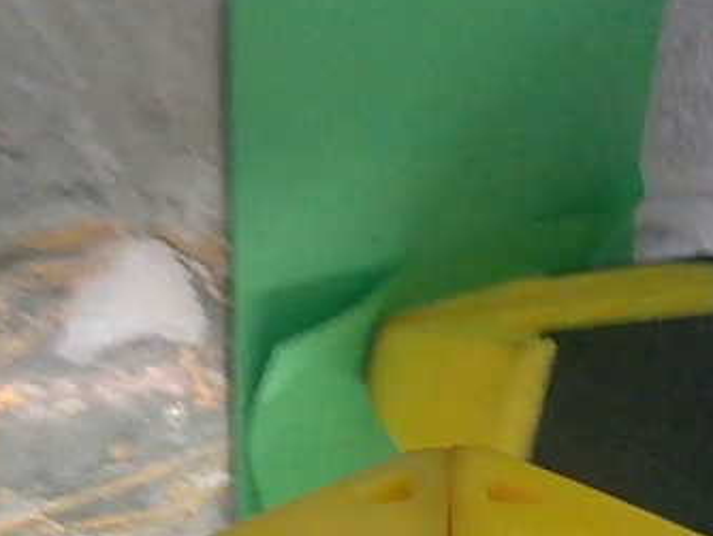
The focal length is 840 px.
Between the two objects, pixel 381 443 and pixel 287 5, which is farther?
pixel 381 443

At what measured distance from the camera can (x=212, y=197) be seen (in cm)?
12.2

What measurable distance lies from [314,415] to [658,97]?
0.099 metres

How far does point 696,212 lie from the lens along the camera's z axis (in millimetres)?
201

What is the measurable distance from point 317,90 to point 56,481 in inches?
2.64

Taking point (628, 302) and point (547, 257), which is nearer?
point (628, 302)

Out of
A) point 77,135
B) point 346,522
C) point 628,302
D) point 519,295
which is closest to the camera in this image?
point 346,522

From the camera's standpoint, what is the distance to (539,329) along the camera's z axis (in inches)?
4.92

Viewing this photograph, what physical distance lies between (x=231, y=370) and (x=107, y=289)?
0.027m

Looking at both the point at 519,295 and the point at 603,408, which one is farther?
the point at 519,295

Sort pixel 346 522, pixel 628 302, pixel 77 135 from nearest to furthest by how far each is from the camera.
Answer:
pixel 346 522 → pixel 77 135 → pixel 628 302

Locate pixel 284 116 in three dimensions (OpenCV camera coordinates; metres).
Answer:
(-0.010, -0.022, 0.123)

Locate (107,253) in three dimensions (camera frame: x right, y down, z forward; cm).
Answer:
(-3.3, -0.2, 11.6)

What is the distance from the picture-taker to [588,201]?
0.566 feet

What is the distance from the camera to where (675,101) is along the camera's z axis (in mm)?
178

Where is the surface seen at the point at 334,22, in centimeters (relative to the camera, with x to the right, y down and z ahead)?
(-0.3, -3.6, 12.1)

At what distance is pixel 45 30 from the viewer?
100mm

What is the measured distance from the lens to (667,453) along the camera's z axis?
0.383ft

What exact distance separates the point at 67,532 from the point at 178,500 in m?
0.017

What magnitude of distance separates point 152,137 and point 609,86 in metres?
0.095

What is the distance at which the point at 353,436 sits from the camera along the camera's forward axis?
0.519 feet

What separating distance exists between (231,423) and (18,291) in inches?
1.72

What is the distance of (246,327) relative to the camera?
5.28 inches
